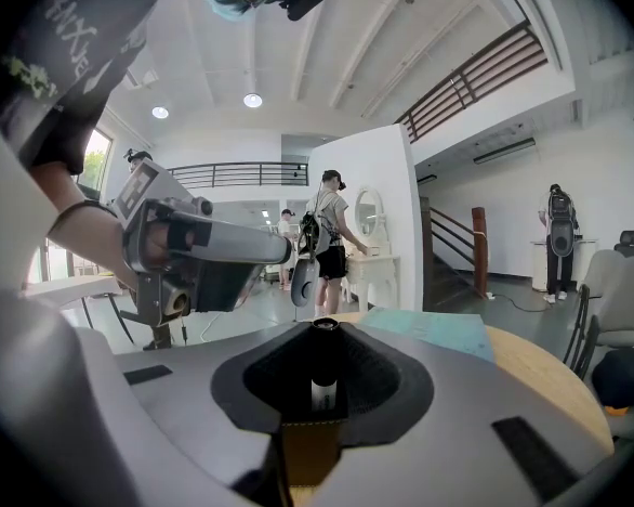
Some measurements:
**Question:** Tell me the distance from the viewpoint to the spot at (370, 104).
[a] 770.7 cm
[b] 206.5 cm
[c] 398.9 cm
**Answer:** [c] 398.9 cm

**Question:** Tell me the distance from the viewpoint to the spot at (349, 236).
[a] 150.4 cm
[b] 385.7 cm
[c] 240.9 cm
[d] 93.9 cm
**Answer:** [a] 150.4 cm

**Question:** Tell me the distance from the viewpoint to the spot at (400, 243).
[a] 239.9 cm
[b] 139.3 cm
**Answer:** [b] 139.3 cm

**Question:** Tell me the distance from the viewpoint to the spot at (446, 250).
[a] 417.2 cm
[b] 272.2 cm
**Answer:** [b] 272.2 cm

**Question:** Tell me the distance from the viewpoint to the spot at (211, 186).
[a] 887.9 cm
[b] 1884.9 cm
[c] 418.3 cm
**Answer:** [c] 418.3 cm

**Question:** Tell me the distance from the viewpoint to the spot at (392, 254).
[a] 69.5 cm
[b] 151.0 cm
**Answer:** [b] 151.0 cm

